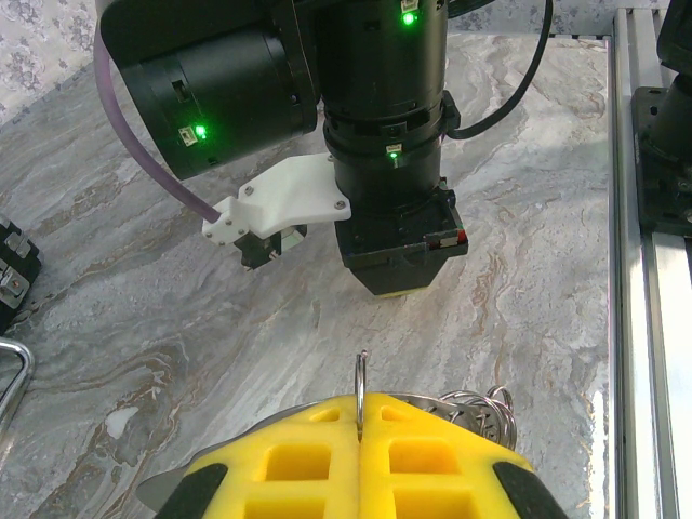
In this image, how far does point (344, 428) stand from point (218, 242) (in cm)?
17.7

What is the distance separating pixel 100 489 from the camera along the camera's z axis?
252 mm

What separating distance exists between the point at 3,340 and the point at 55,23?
0.53 m

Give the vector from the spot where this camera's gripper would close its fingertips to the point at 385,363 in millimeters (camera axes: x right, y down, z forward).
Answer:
(21, 34, 190)

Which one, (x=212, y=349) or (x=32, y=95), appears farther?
(x=32, y=95)

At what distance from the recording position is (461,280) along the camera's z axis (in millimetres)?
317

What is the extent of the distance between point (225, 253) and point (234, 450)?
0.31 metres

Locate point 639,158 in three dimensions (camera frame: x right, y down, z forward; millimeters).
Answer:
(252, -89, 367)

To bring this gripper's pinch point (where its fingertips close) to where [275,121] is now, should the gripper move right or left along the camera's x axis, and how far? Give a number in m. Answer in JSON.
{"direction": "left", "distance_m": 0.030}

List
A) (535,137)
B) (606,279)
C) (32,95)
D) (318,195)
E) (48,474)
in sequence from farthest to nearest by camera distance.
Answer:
(32,95), (535,137), (606,279), (48,474), (318,195)

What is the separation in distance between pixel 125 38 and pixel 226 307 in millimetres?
224

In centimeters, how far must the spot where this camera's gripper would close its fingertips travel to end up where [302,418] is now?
1.8

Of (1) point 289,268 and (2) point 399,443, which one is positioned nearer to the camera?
(2) point 399,443

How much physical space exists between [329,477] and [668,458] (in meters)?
0.26

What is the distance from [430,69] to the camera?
6.76 inches

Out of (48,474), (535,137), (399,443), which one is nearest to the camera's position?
(399,443)

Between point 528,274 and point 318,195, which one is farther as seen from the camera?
point 528,274

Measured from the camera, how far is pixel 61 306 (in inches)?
13.62

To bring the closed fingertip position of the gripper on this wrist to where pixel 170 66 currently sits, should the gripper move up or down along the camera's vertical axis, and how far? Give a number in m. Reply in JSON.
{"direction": "up", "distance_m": 0.098}

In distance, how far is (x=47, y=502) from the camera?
251 millimetres

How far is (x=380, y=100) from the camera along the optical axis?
17.3 cm

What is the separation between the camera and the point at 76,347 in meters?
0.32

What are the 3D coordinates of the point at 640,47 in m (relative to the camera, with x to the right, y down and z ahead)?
(0.344, -0.253, 0.499)

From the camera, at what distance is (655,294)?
11.49 inches

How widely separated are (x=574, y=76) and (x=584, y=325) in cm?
33.0

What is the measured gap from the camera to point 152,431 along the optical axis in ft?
0.89

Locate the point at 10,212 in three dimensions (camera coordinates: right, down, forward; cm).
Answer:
(-35.3, -4.9, 43.4)
